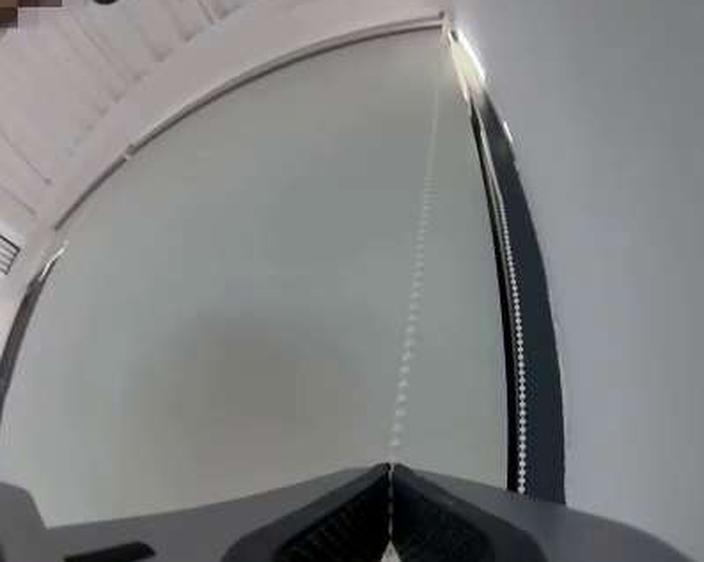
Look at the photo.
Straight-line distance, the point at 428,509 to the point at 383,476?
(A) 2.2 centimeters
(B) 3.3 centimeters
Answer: A
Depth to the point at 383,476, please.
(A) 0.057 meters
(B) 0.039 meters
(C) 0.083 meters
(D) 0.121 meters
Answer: C
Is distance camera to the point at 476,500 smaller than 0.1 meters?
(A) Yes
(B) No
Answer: A
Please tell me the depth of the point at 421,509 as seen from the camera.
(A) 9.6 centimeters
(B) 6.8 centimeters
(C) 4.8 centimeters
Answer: B
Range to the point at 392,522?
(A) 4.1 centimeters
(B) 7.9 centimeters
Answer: B
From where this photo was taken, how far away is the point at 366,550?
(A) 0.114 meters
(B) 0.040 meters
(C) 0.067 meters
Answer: C
